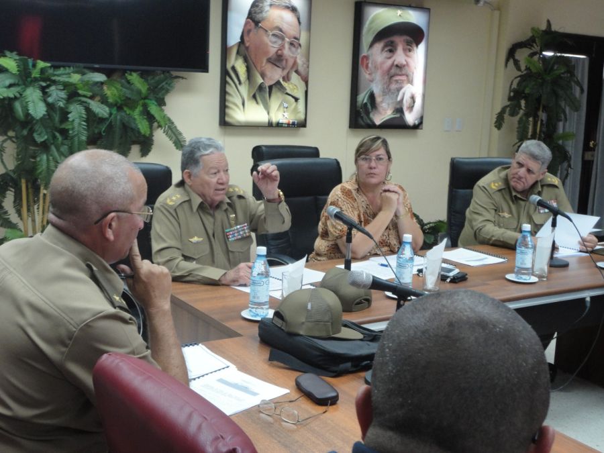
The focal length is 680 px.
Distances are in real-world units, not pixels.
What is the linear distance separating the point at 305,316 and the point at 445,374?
3.64 feet

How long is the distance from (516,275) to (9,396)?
2.14 metres

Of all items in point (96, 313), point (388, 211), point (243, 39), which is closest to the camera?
point (96, 313)

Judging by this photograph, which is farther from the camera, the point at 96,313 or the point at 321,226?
the point at 321,226

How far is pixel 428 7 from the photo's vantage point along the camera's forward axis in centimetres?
563

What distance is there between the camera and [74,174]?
4.97 ft

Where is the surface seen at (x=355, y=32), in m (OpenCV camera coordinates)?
(0.41, -1.49, 5.25)

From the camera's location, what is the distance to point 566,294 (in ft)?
9.17

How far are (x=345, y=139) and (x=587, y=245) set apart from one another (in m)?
2.32

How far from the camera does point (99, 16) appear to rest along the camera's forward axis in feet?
13.8

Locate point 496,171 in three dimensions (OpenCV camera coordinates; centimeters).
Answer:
(111, -31, 389)

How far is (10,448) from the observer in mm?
1354

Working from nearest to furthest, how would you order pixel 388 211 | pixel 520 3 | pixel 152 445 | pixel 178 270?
pixel 152 445 < pixel 178 270 < pixel 388 211 < pixel 520 3

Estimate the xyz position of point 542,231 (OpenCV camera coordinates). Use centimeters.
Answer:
(115, 2, 328)

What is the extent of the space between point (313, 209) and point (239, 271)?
115cm

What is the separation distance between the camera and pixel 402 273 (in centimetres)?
267

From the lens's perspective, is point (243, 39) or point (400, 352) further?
point (243, 39)

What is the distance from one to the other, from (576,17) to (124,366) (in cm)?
626

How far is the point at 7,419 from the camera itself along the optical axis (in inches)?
53.1

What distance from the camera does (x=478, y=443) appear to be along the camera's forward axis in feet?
2.53

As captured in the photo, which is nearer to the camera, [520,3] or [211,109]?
[211,109]

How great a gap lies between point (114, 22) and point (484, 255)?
2649mm

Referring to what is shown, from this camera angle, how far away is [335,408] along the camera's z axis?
1602mm
